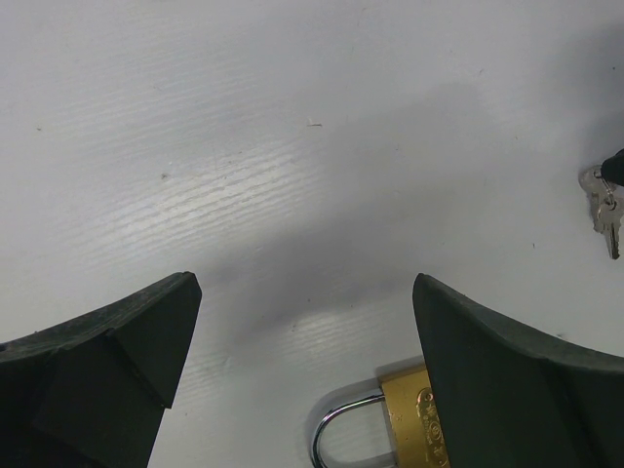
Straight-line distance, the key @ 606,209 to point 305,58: 21.5 centimeters.
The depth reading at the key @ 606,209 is 24.5 centimeters.
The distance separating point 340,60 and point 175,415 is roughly 22.9 centimeters.
